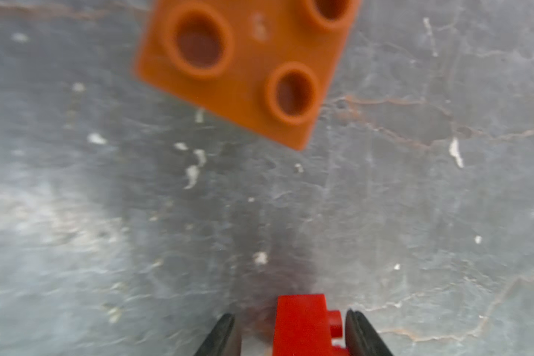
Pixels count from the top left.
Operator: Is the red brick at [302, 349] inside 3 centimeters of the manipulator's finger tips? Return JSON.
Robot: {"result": true}
